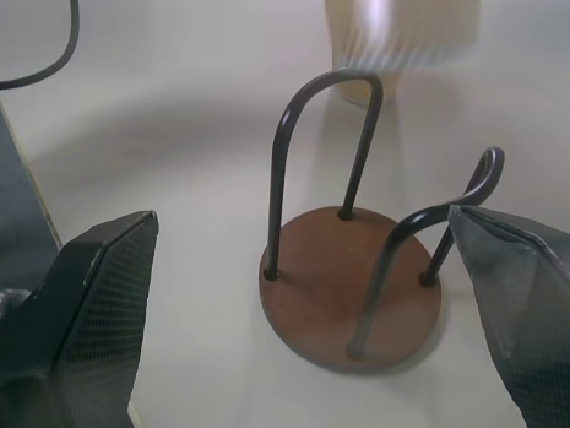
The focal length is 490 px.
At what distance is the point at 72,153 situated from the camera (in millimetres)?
355

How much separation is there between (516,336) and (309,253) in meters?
0.216

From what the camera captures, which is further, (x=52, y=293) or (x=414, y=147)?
(x=414, y=147)

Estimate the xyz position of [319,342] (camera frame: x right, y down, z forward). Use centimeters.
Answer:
(1.8, 6.8, 26.4)

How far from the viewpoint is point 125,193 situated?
33.4cm

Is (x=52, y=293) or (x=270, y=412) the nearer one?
(x=52, y=293)

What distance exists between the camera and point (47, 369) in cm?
5.6

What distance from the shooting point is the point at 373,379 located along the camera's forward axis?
0.254 metres

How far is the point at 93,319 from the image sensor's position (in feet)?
0.221

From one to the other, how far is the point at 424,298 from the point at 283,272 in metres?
0.080

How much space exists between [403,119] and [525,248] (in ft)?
1.055

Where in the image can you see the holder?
(352, 303)

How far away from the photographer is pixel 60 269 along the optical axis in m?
0.070

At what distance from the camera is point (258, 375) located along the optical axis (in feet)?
0.839

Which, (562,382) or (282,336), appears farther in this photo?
(282,336)

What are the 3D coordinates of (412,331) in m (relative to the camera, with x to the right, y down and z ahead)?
(0.068, 0.062, 0.266)

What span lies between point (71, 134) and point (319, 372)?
259mm

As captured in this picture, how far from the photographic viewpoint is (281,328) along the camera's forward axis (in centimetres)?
26.9
